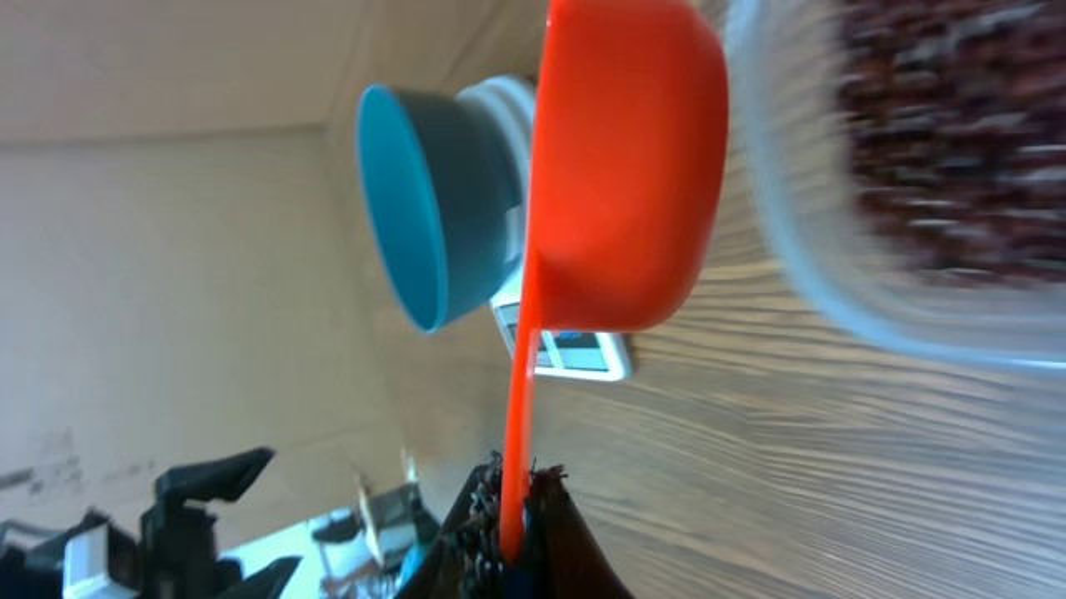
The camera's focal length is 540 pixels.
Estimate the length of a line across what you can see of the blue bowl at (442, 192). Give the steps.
True span ≈ 13.6 cm
Opposite edges: (415, 92), (474, 309)
Apparent span = √((474 − 415)² + (309 − 92)²) = 225 px
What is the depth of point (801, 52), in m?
0.143
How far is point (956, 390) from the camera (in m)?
0.185
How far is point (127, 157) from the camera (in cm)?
90.7
